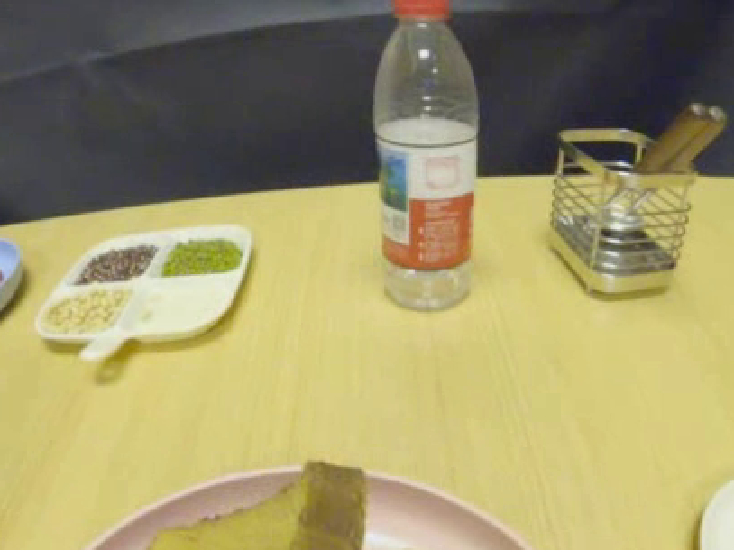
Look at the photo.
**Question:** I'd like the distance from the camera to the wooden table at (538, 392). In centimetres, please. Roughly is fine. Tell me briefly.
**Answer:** It's 33 cm away.

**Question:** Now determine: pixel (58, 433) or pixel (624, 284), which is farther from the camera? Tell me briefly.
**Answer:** Looks like pixel (624, 284).

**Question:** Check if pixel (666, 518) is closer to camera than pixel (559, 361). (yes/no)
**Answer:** Yes

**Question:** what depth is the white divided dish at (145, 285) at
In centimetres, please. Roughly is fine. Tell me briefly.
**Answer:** I'd estimate 42 cm.

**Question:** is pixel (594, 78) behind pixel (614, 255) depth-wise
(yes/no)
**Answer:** Yes

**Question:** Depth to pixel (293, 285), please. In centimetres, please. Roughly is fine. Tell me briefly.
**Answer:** I'd estimate 45 cm.

